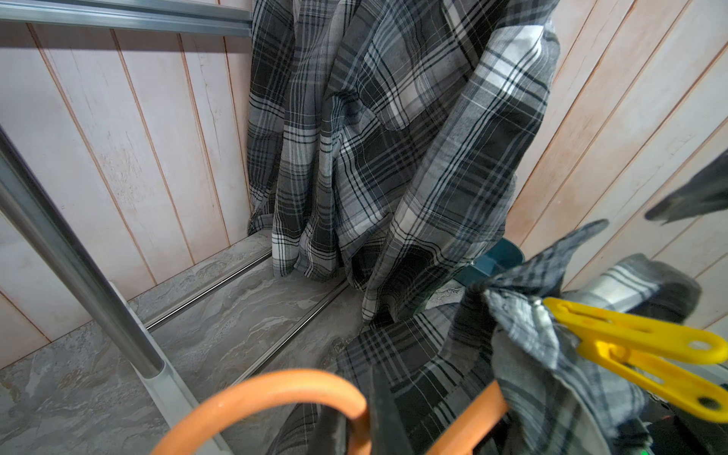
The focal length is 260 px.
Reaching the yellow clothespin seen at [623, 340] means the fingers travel 4 inches to the right, 1 inch up and 0 inches forward.
